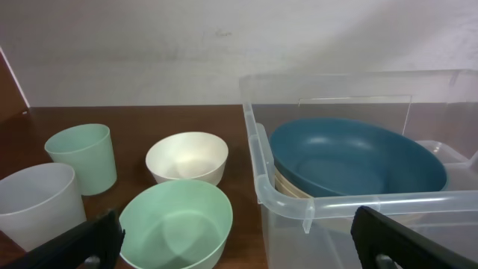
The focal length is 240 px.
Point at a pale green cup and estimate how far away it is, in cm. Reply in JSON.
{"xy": [80, 152], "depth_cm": 29.9}
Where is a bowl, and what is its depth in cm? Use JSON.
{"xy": [188, 156], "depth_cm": 40.3}
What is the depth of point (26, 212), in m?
0.216
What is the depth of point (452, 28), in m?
0.539
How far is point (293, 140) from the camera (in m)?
0.370
